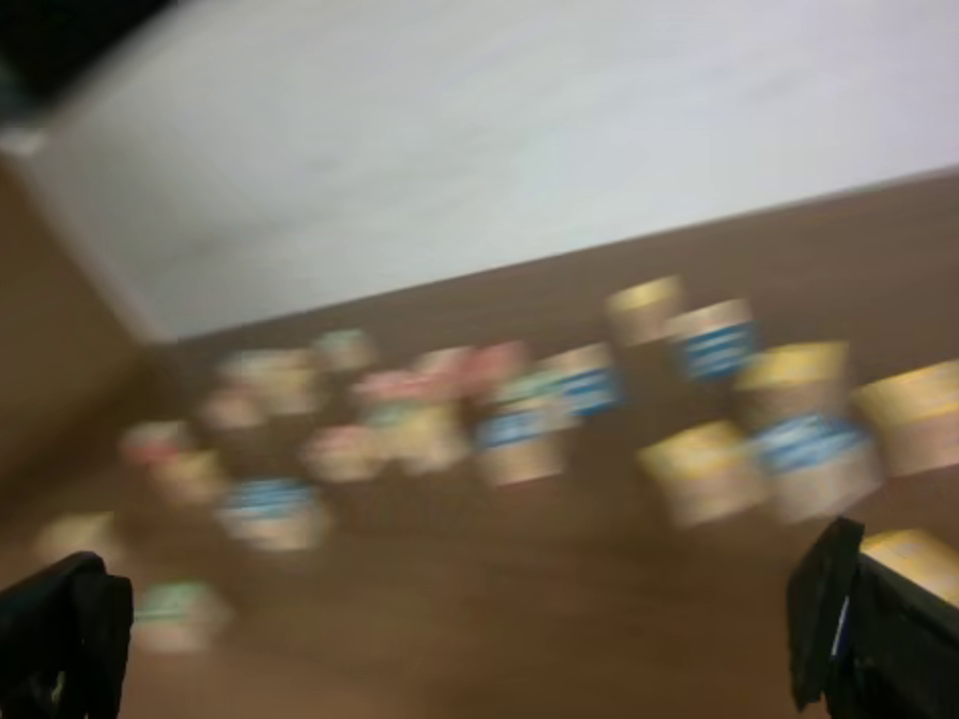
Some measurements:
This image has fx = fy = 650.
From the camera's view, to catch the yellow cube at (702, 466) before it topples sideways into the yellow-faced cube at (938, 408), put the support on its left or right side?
right
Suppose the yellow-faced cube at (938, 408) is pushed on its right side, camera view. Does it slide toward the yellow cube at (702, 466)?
yes
